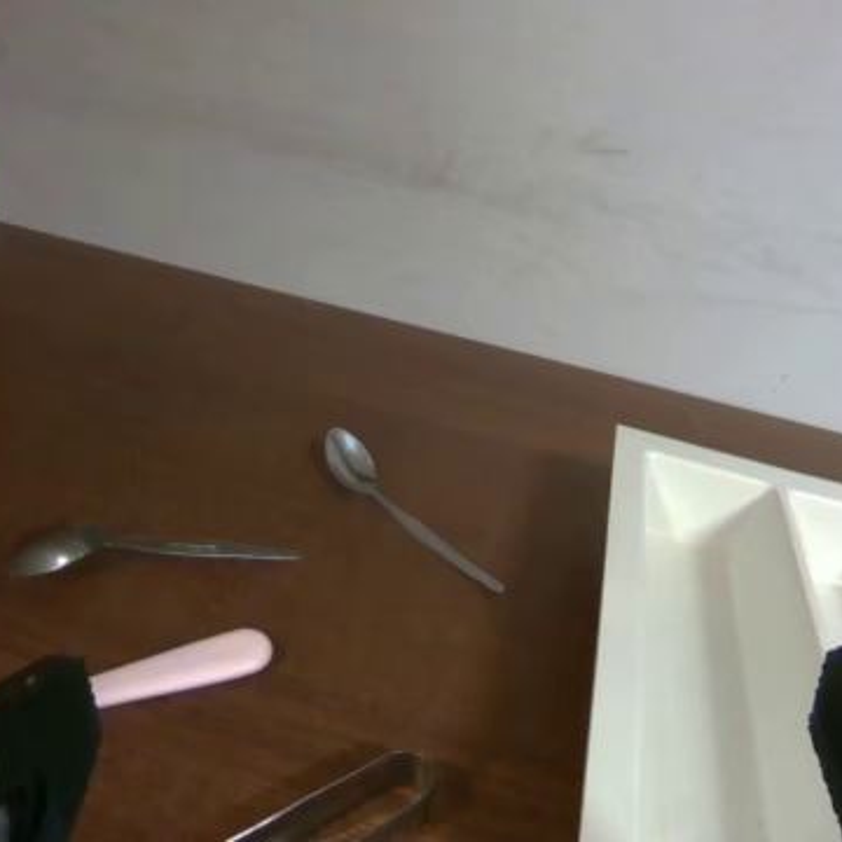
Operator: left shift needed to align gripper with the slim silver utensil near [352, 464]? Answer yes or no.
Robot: yes
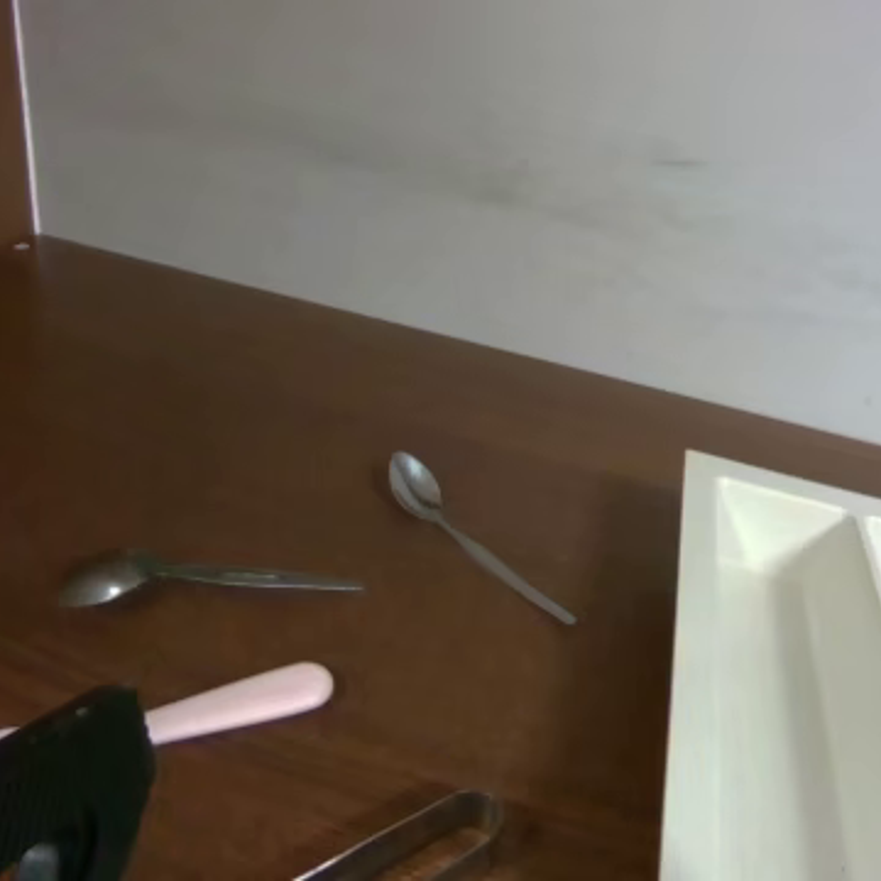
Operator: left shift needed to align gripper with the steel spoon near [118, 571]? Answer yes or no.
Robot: yes
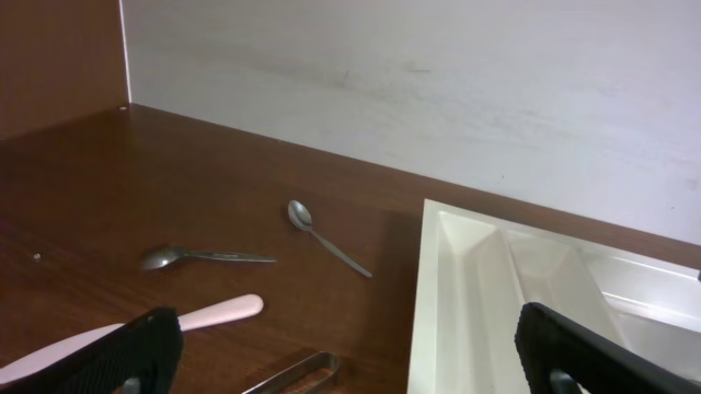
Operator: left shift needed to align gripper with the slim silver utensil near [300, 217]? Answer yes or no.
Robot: yes
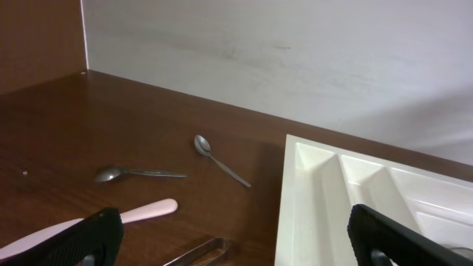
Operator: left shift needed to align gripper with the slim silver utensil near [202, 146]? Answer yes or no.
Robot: yes
